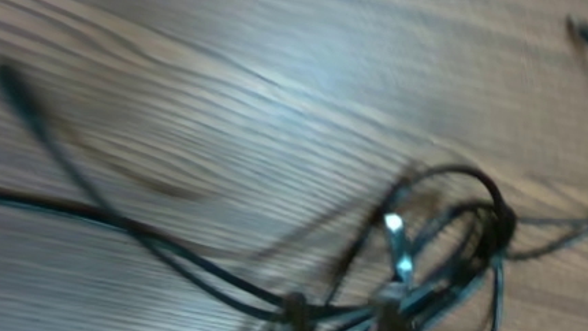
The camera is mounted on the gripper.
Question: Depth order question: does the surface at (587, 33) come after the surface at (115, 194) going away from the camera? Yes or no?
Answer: yes

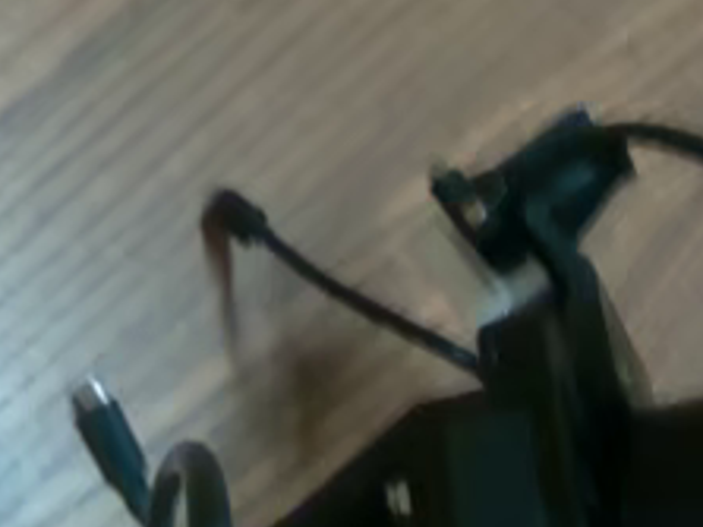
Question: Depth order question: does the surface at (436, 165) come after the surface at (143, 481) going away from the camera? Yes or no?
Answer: yes

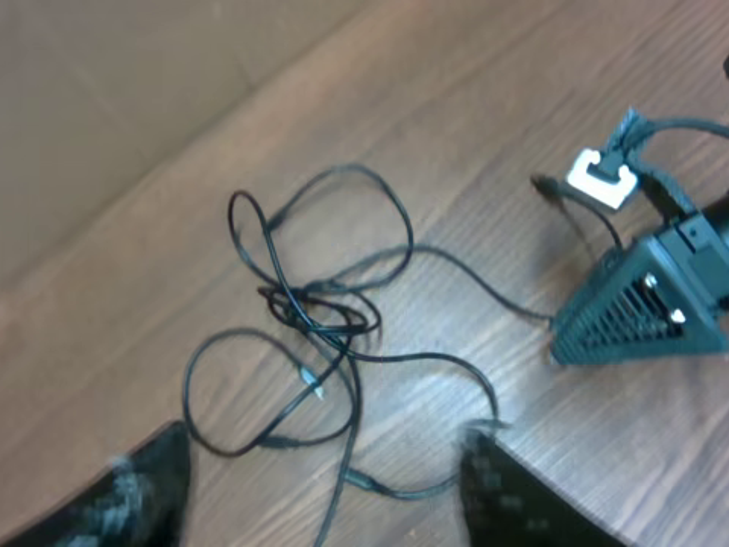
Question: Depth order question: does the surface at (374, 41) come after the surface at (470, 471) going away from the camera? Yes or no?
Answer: yes

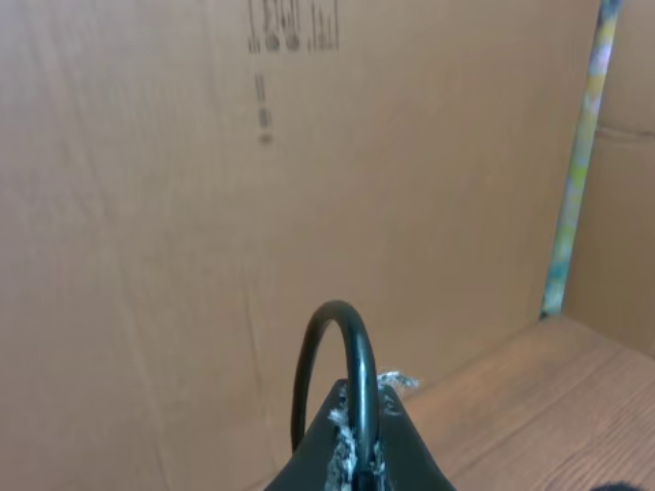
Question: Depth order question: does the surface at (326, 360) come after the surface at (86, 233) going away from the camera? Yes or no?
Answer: yes

